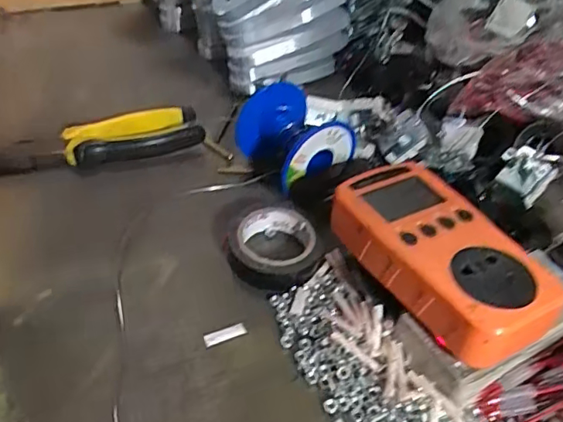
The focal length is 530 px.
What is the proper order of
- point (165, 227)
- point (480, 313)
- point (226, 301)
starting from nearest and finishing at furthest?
1. point (480, 313)
2. point (226, 301)
3. point (165, 227)

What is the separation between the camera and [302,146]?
35.6cm

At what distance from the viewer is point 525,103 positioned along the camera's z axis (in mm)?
428

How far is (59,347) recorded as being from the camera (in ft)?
1.01

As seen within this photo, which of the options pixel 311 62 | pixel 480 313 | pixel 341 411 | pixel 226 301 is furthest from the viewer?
pixel 311 62

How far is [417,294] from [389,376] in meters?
0.05

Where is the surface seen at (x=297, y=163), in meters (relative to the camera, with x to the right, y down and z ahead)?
(0.011, -0.032, 0.363)

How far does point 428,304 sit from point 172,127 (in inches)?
10.31

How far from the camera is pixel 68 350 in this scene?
0.31 m

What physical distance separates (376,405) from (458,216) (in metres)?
0.11

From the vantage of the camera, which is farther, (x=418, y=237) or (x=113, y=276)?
(x=113, y=276)

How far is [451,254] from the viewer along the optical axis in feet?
0.91

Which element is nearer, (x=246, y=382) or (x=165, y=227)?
(x=246, y=382)

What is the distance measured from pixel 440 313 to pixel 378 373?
5.2 centimetres

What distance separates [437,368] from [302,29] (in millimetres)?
338

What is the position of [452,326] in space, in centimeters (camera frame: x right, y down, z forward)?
(8.3, 5.6, 25.7)

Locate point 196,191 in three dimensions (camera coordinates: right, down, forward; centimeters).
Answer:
(-6.4, -1.5, 40.1)

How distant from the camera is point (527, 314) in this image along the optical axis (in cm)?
24.9

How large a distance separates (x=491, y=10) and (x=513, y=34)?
0.03m

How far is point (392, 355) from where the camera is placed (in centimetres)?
29.4

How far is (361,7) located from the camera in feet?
1.67

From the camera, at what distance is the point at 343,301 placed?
1.061ft

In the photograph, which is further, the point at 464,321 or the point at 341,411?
the point at 341,411
